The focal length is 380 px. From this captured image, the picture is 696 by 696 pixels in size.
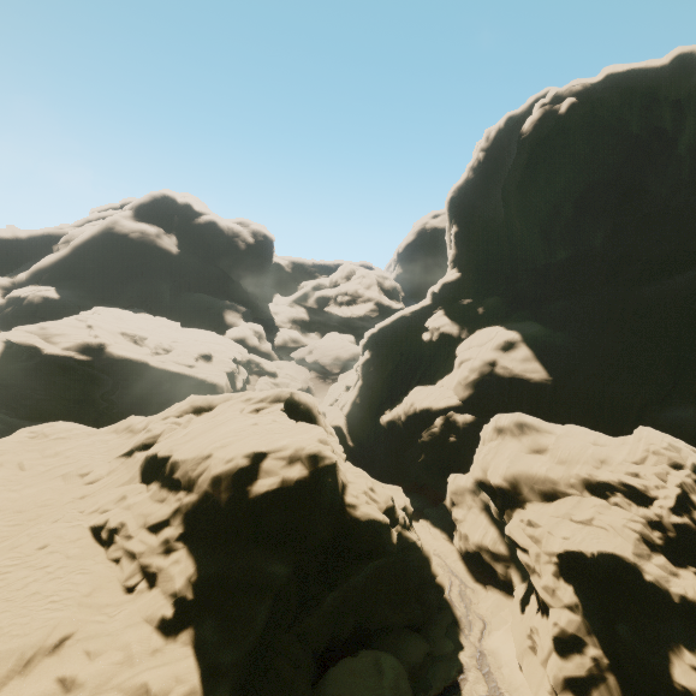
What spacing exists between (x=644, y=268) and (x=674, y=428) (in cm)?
1796

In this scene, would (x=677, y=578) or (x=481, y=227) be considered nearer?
(x=677, y=578)

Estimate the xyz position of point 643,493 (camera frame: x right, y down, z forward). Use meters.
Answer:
(14.73, 7.28, 18.81)

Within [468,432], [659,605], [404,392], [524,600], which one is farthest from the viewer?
[404,392]

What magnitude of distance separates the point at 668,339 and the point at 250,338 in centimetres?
6002

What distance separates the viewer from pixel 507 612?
72.4ft

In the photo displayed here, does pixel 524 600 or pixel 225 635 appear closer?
pixel 225 635

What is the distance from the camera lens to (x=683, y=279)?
106 feet

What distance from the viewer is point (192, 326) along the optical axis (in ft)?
246

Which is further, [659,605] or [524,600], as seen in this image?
[524,600]

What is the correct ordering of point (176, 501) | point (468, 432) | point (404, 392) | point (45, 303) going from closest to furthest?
point (176, 501) < point (468, 432) < point (404, 392) < point (45, 303)

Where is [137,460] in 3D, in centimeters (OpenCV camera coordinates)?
(-967, 523, 1775)

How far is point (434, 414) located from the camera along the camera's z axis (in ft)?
117

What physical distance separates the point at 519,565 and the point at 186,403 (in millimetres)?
22283

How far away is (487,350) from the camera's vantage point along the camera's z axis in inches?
1400

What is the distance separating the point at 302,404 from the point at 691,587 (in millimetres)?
19211

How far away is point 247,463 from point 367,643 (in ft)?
38.6

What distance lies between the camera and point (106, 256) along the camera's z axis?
7395cm

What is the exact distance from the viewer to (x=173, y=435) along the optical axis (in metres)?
18.2

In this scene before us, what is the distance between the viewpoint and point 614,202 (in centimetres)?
3637

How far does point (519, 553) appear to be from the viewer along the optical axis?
18.9m

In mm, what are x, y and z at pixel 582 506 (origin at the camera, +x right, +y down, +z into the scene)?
(12090, 8214, 19501)

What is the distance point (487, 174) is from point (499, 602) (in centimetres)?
4100
